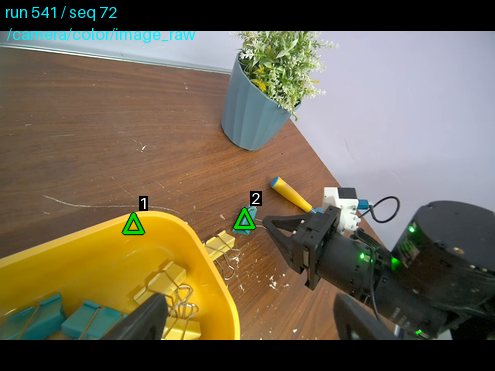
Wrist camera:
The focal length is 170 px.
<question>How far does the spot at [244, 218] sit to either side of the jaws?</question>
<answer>Left 0.2 inches</answer>
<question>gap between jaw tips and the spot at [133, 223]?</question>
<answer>5.3 inches</answer>
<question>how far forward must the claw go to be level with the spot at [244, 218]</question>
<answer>7.1 inches</answer>
